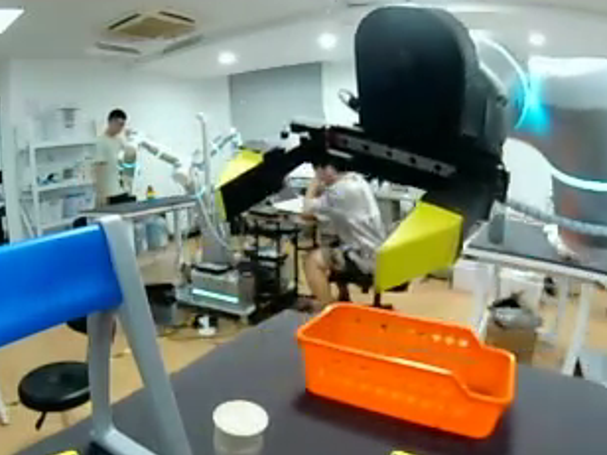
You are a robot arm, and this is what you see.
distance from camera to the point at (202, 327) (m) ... 2.6
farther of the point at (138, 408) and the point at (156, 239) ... point at (156, 239)
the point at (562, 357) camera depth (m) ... 2.3
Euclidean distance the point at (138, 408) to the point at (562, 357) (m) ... 2.7
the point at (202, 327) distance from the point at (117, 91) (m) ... 3.8
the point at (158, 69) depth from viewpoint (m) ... 5.3
